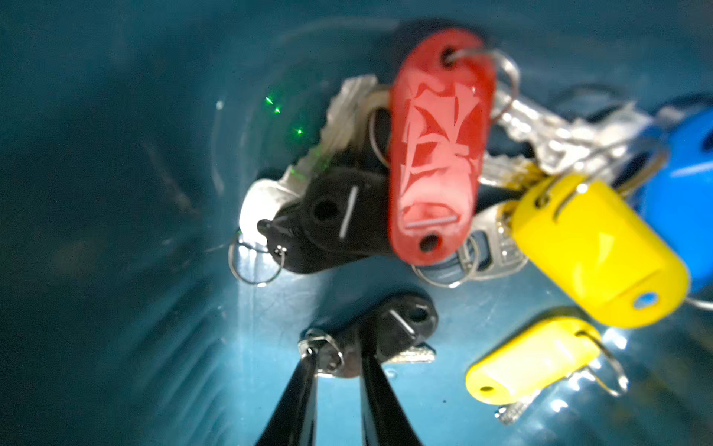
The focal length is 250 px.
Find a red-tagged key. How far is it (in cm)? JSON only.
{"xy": [442, 96], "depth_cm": 5.1}
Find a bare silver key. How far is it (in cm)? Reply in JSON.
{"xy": [271, 194], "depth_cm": 7.0}
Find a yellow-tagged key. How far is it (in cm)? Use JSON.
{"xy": [580, 234], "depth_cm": 6.0}
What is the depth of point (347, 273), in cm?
8.3
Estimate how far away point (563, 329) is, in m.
0.084
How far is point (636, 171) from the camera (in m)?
0.061
